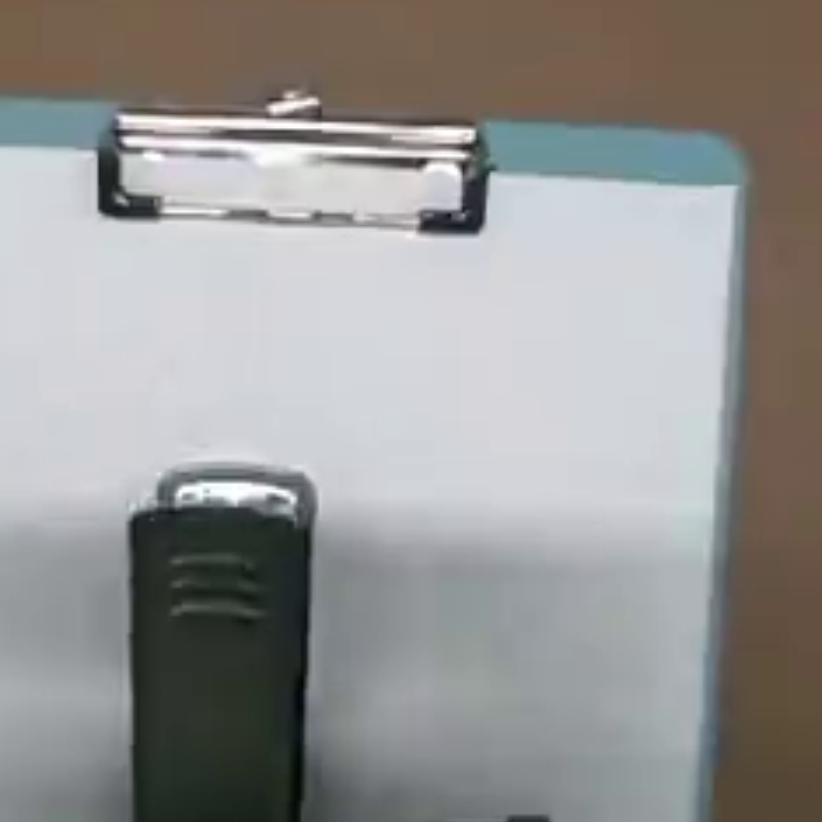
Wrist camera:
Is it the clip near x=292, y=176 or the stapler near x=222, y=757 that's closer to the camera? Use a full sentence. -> Of the clip near x=292, y=176 and the stapler near x=222, y=757, the shallower in depth is the stapler.
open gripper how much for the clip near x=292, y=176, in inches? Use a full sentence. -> For the clip near x=292, y=176, the width is 1.2 in.
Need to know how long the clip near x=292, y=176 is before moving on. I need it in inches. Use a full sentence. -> The true length of the clip near x=292, y=176, not its pixel size, is 3.7 in.
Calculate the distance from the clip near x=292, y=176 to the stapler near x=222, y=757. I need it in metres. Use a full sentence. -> The vector from the clip near x=292, y=176 to the stapler near x=222, y=757 has a length of 0.144 m.
